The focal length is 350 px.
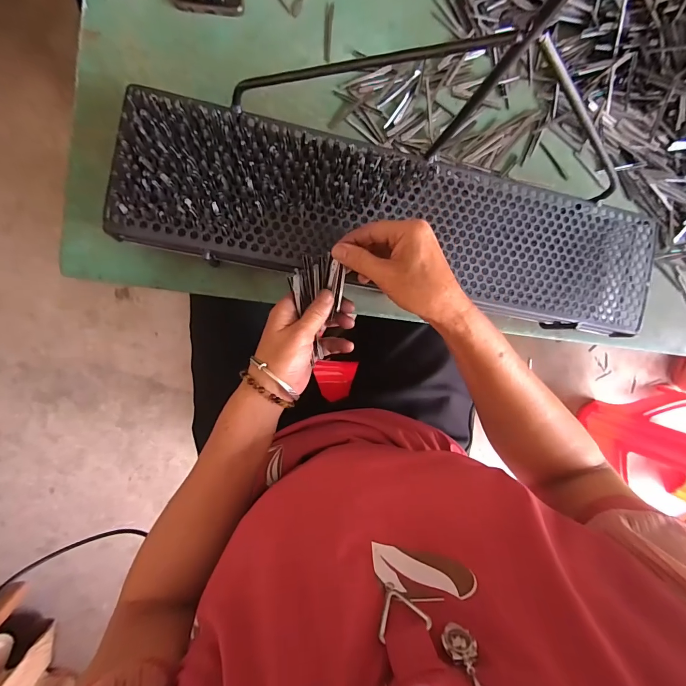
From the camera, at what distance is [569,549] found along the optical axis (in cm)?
22.5

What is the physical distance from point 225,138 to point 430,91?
0.267m

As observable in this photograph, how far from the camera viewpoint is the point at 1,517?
3.187 feet

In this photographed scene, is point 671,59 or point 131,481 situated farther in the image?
point 131,481

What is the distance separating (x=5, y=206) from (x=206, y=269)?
37.73 inches

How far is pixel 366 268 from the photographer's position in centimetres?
31.2

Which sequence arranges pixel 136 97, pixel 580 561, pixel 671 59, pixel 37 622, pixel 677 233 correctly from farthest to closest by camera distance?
pixel 37 622
pixel 677 233
pixel 671 59
pixel 136 97
pixel 580 561

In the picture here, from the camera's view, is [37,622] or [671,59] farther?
[37,622]

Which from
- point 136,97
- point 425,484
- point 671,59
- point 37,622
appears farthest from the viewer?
point 37,622

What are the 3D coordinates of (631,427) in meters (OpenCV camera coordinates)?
(0.878, 0.258, 1.070)

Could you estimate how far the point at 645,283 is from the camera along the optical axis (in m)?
0.428

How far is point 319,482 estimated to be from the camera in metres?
0.283

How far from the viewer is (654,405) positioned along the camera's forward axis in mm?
1082

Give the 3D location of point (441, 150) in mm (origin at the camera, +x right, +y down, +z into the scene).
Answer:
(124, -243, 443)

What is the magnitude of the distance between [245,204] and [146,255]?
147 millimetres

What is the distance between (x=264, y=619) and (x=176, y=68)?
1.744ft

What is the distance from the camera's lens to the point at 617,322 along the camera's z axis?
1.405 ft

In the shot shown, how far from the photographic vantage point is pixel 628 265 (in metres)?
0.426

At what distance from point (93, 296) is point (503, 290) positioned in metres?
1.055

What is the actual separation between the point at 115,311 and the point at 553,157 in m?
1.045

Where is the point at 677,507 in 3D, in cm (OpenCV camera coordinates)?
(115.5, 56.8, 121.6)

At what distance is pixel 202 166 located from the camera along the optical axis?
33.3cm

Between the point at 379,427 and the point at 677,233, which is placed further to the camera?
the point at 677,233
